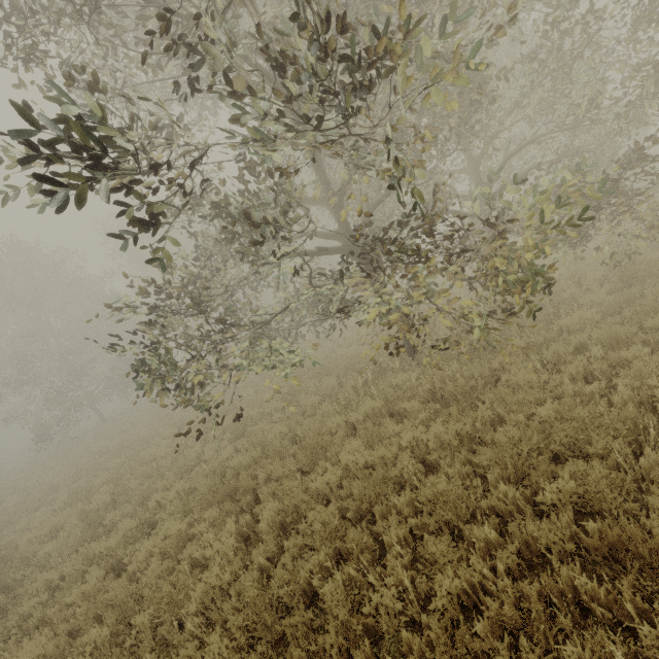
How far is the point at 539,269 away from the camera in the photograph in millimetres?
4672

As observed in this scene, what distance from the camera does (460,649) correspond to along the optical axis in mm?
3168

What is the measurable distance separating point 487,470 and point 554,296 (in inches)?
305

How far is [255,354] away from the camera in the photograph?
23.3ft

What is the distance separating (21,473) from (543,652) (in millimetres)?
33915

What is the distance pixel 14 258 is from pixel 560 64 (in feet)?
112

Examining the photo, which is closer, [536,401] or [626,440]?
[626,440]

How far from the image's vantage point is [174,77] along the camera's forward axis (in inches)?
267

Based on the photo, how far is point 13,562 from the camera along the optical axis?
8.87m

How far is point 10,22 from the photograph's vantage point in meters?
4.28

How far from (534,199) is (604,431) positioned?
3210 mm

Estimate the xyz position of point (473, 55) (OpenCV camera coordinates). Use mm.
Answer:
(1204, -2300, 2762)

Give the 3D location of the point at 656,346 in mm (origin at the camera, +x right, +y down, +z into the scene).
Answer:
(6000, 312, 6047)

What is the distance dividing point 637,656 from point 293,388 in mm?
10784

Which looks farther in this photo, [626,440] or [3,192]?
[626,440]

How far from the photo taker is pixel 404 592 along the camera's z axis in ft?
13.1

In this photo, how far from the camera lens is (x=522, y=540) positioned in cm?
371

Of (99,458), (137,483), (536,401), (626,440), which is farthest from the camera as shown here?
(99,458)

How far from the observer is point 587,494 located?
12.3 feet

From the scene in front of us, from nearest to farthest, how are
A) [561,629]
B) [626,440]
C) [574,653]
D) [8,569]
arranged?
[574,653] → [561,629] → [626,440] → [8,569]

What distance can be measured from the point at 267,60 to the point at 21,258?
31.1m

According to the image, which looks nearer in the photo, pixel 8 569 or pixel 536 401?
pixel 536 401
